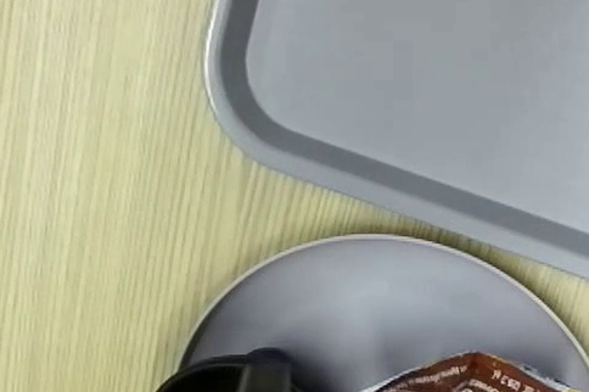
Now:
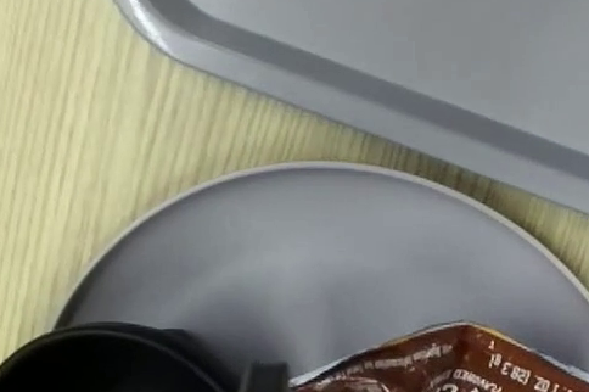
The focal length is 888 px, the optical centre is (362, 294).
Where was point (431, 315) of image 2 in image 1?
[451, 344]
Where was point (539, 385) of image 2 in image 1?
[527, 391]
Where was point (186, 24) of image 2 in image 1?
[269, 138]
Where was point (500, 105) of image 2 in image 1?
[496, 189]
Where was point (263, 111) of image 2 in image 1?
[327, 194]
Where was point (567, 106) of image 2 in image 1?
[544, 190]
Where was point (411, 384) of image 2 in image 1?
out of view
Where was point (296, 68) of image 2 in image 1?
[350, 169]
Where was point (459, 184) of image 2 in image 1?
[469, 244]
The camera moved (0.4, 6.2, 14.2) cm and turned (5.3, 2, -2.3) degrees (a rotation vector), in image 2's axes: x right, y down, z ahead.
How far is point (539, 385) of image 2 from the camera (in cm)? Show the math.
Same point in image 1: (527, 391)
Lens distortion: small
Corrected for the turn = (527, 391) rotated by (-5.3, -2, 2.3) degrees = (492, 480)
Disparity in y = 480 - 385 = 95 px
Pixels from centre = 480 - 294 = 186 px
Depth = (focal length * move down - pixels from centre * move ahead) / disparity = (888 * 6.2 - 186 * 14.2) / 95 = (5505.6 - 2641.2) / 95 = 2864.4 / 95 = 30.2 cm
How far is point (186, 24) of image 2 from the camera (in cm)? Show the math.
Same point in image 1: (269, 138)
Lens distortion: small
Corrected for the turn = (269, 138) rotated by (-5.3, -2, 2.3) degrees = (243, 217)
Disparity in y = 217 - 24 = 193 px
Pixels from centre = 217 - 294 = -77 px
Depth = (focal length * move down - pixels from centre * move ahead) / disparity = (888 * 6.2 - (-77) * 14.2) / 193 = (5505.6 - (-1093.4)) / 193 = 6599 / 193 = 34.2 cm
